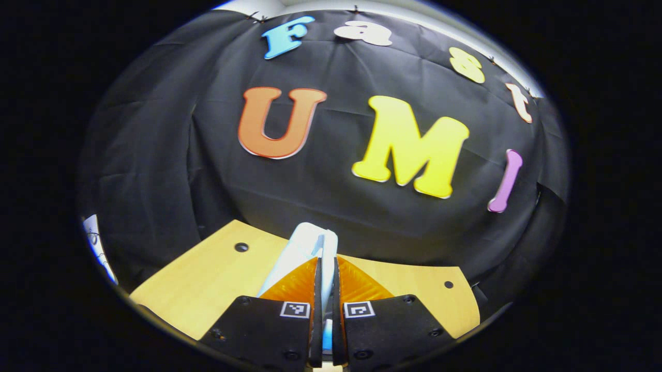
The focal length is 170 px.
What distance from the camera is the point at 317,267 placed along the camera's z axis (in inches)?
4.32

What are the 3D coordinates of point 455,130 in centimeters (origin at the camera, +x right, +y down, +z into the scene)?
(40.2, -20.9, 38.4)

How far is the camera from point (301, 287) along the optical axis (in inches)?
3.16

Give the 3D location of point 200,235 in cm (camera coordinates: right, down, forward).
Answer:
(-66.6, 27.9, 61.7)

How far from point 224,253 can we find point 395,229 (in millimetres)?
591

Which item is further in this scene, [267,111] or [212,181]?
[212,181]

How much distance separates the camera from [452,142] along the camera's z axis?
397mm

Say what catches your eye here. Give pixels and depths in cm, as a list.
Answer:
- wooden table (207,279): 30.0 cm

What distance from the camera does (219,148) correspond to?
1.683 ft

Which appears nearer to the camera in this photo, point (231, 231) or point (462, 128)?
point (462, 128)

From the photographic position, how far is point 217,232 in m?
0.505

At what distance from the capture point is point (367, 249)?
560mm

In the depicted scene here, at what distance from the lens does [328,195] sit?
514mm

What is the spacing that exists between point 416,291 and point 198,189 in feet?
3.280

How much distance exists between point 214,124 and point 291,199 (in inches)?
18.22

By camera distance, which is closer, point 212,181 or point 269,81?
point 269,81

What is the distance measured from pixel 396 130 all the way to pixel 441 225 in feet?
1.315

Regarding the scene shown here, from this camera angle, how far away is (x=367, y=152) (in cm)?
45.6
